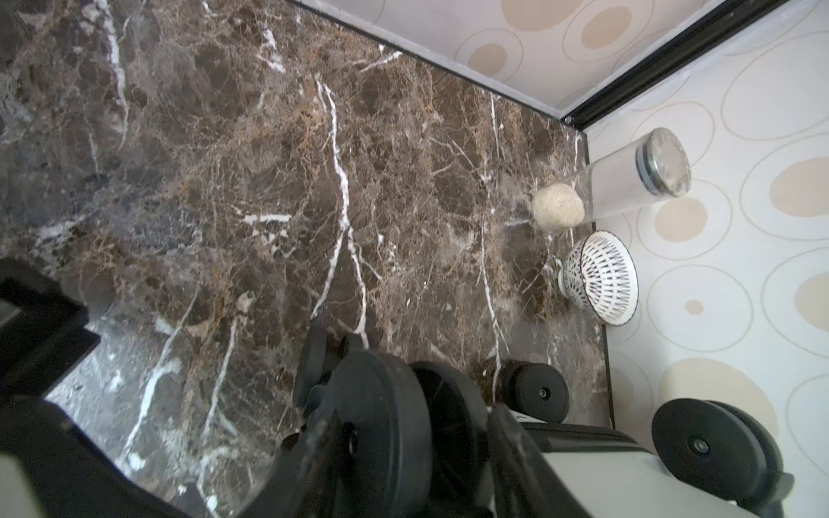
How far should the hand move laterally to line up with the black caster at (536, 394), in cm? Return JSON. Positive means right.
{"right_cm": 13.2}
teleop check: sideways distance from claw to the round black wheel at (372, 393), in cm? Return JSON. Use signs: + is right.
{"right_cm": -1.3}
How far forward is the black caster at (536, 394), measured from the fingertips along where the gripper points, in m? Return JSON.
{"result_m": 0.157}
